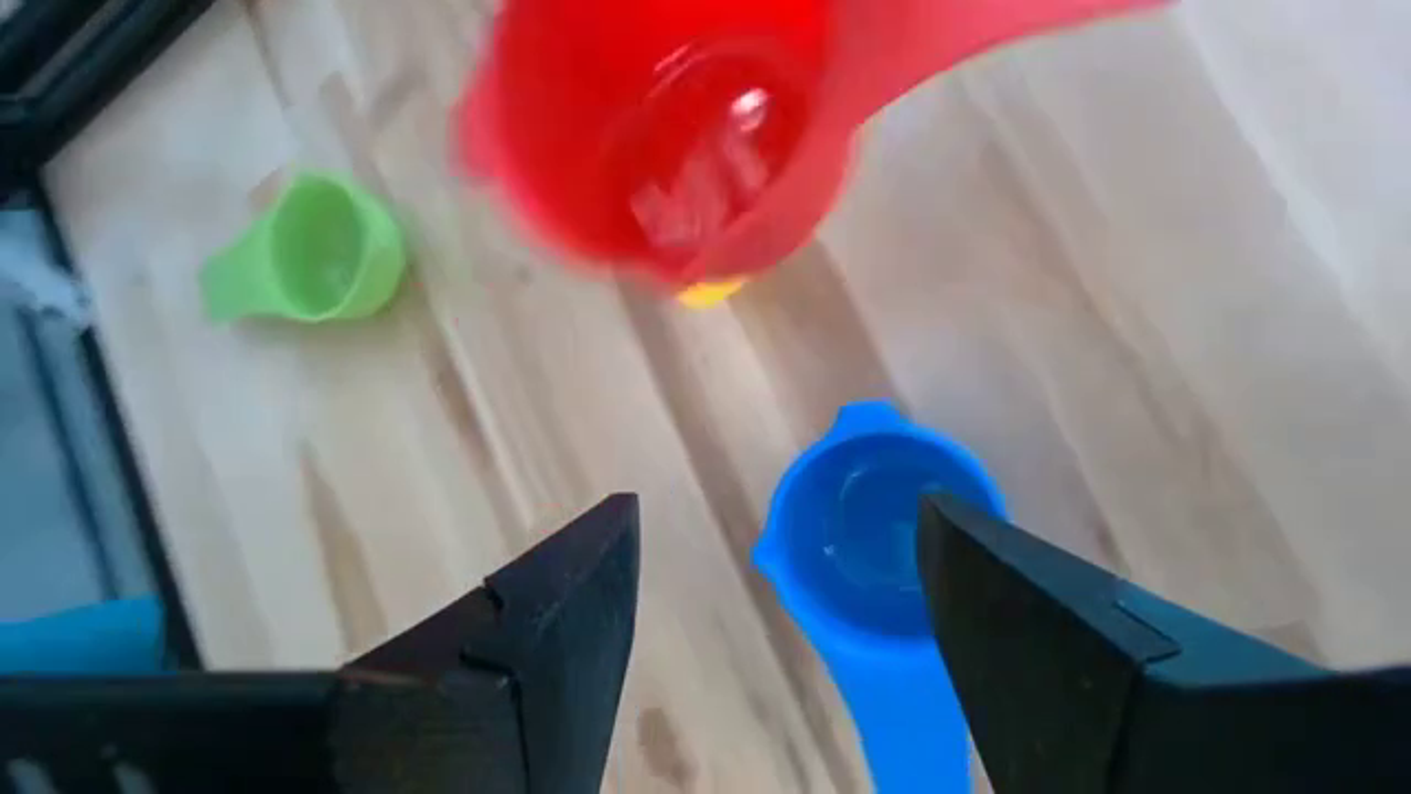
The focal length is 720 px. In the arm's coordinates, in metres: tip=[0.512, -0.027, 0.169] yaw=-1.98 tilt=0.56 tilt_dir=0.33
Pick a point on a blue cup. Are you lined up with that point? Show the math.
Blue cup: pixel (867, 526)
Spot straight below the gripper: (917, 472)
Gap right in the picture ≈ -0.021 m
Gap up in the picture ≈ -0.021 m
Picture right, in the arm's axes = (cos(yaw), sin(yaw)) = (cos(-1.98), sin(-1.98)) = (-0.398, -0.917)
Picture up, in the arm's axes = (-sin(yaw), cos(yaw)) = (0.917, -0.398)
Move = gap right × picture right + gap up × picture up = -0.021 × (-0.398, -0.917) + (-0.021) × (0.917, -0.398) = (-0.011, 0.028) m
New position = tip + move = (0.512, -0.027) + (-0.011, 0.028) = (0.501, 0.001) m
Length of the move = √((-0.011)² + 0.028²) = 0.030 m
Lined up (within 0.02 m)? 0.030 ≥ 0.02, so no
